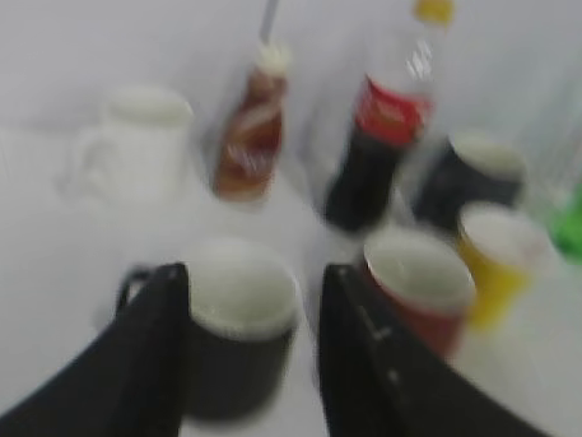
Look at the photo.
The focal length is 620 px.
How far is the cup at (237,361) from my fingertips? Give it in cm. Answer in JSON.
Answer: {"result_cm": 26.0}
